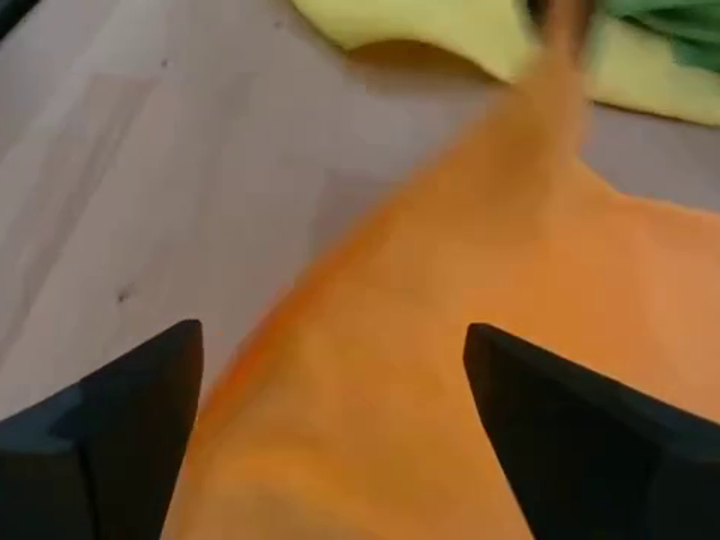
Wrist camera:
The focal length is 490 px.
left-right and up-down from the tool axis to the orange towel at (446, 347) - right: 0.04 meters, down: 0.03 meters
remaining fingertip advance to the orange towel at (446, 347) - 0.06 meters
